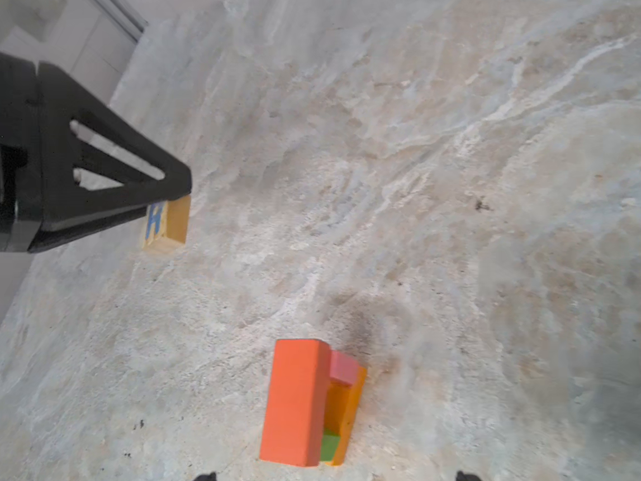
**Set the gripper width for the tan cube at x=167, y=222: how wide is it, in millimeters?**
It's about 24 millimeters across.

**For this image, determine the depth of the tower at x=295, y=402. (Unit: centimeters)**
19.7 centimeters.

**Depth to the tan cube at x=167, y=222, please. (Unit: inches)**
Roughly 8.4 inches.

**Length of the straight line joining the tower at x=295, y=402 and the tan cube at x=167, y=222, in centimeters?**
I'd say 11.8 centimeters.

